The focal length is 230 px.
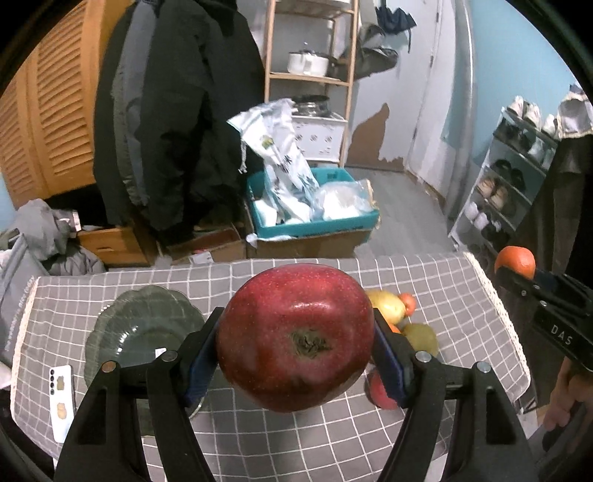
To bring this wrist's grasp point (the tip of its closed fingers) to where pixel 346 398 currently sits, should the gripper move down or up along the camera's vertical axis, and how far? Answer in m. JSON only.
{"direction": "down", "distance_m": 0.180}

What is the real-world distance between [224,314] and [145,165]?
21.15 inches

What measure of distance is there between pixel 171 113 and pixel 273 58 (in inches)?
24.11

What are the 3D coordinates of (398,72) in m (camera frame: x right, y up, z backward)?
(0.760, 1.302, -1.149)

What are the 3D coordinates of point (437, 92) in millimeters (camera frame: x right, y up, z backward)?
(1099, 1213, -1176)

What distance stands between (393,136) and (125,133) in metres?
1.79

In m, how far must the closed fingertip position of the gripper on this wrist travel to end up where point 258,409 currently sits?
0.21

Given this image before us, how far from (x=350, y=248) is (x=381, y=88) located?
1.38 m

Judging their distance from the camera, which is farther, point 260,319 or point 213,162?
point 213,162

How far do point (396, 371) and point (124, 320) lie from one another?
16.11 inches

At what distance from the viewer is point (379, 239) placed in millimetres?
1103

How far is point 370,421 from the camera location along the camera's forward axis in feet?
0.80

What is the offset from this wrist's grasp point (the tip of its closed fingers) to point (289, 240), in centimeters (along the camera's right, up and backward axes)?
(-1.3, 5.9, -45.1)

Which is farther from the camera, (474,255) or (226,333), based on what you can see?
(474,255)

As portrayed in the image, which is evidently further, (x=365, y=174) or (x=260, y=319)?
(x=365, y=174)

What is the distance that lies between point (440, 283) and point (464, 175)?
4.059 feet

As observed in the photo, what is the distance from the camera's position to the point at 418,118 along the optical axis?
143.7 centimetres

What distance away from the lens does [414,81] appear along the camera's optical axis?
47.33 inches

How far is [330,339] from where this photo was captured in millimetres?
74

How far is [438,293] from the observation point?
421 mm

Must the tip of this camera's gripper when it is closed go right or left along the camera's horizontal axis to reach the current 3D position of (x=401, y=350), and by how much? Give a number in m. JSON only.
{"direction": "right", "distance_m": 0.041}

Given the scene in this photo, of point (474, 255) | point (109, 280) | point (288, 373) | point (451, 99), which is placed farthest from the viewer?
point (451, 99)

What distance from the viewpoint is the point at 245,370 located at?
0.07 meters

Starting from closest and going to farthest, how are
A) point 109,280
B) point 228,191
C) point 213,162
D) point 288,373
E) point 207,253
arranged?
1. point 288,373
2. point 109,280
3. point 213,162
4. point 228,191
5. point 207,253

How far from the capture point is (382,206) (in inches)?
52.71

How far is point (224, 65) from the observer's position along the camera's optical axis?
41.5cm

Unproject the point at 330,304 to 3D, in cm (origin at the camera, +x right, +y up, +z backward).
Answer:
(1.3, -1.9, -7.9)
